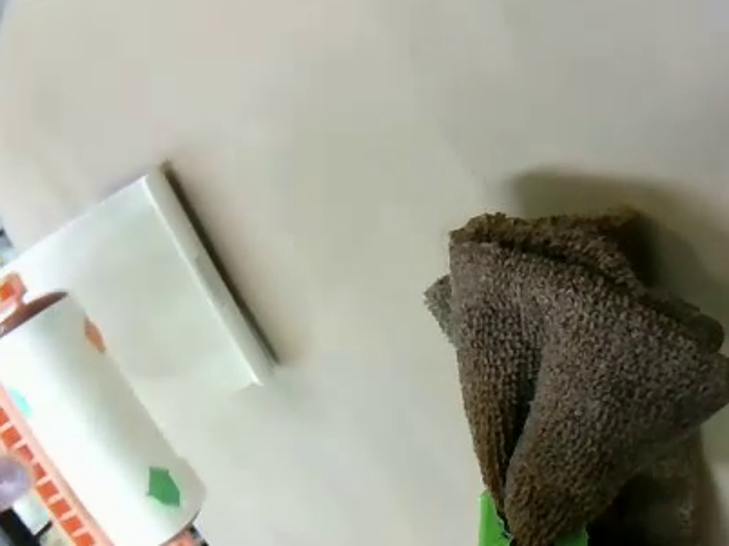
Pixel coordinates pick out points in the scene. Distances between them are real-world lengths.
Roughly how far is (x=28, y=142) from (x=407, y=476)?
0.34 meters

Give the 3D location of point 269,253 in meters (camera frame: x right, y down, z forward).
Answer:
(-0.036, -0.008, 0.250)

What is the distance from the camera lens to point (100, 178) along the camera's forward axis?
0.34 m

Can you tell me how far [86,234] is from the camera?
0.28m

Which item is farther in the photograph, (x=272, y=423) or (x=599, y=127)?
(x=272, y=423)

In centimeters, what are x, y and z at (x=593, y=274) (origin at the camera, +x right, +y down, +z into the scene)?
(4.1, 0.0, 11.4)

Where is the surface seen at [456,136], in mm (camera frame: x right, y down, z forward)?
(22, -33, 156)

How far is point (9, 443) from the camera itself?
0.22m

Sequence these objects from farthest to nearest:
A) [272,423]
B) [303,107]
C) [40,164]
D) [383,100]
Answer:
[40,164], [272,423], [303,107], [383,100]

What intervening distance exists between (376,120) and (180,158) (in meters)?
0.12

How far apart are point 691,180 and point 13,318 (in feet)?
0.73

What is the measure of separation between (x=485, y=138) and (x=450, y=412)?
103mm

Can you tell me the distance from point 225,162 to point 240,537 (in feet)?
1.48

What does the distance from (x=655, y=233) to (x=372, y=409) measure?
0.501 ft

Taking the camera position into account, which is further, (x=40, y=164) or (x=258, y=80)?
(x=40, y=164)

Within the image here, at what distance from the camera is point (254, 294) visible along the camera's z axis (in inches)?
10.96

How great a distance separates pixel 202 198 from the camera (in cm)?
26.7

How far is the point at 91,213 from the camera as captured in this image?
272 mm

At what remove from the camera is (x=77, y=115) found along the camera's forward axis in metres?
0.32

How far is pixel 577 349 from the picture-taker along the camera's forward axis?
0.11 m

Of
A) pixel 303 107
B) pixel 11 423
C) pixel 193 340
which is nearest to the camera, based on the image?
pixel 303 107

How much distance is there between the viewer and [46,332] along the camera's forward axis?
0.22 meters
